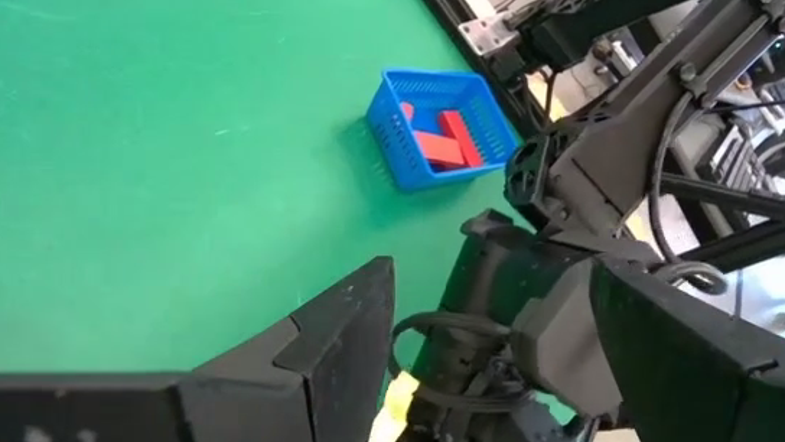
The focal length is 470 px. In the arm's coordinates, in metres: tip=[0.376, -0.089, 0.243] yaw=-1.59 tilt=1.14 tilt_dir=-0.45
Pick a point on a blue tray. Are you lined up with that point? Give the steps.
Blue tray: at (432, 135)
Going straight down, the gripper lands at: (175, 426)
Error right in the image ≈ 0.141 m
Error up in the image ≈ 0.280 m
Image right, in the arm's axes = (cos(yaw), sin(yaw)) = (cos(-1.59), sin(-1.59)) = (-0.019, -1.000)
Image up, in the arm's axes = (-sin(yaw), cos(yaw)) = (1.000, -0.019)
Move = error right × image right + error up × image up = 0.141 × (-0.019, -1.000) + 0.280 × (1.000, -0.019) = (0.277, -0.146) m
Goal = tip + move = (0.376, -0.089) + (0.277, -0.146) = (0.653, -0.235) m
Distance to move = √(0.277² + (-0.146)²) = 0.313 m
Lined up (within 0.02 m)? 0.313 ≥ 0.02, so no
